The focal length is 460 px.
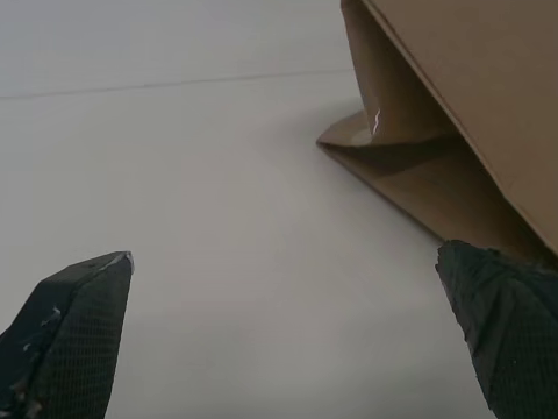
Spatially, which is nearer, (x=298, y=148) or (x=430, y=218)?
(x=430, y=218)

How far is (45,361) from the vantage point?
0.195 feet

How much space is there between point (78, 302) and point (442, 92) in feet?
0.349

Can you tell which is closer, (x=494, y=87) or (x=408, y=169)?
(x=494, y=87)

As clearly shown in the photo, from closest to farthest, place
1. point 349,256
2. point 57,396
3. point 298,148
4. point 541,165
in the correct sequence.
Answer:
point 57,396 → point 541,165 → point 349,256 → point 298,148

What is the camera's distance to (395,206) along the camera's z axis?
7.31 inches

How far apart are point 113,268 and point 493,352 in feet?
0.234

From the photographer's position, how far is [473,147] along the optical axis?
0.412ft

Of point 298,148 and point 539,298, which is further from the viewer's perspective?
point 298,148

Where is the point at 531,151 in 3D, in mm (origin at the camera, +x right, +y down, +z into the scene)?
(68, -15, 127)

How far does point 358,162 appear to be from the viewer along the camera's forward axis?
0.194m

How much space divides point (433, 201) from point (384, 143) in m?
0.028

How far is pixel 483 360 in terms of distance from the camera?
84mm

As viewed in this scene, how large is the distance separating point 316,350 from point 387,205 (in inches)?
3.01

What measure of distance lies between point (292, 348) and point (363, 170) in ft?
0.289

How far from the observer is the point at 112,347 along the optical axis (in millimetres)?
85

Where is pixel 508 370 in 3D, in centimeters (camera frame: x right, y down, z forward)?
(3.8, 2.7, 7.7)

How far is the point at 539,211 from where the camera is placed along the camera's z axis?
0.393 feet

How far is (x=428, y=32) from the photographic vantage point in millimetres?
136

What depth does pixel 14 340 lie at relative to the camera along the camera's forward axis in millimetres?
61

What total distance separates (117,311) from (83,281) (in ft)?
0.056

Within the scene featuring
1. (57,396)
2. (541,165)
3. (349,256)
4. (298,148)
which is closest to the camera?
(57,396)

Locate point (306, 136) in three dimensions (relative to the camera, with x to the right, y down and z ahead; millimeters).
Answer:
(12, -34, 217)
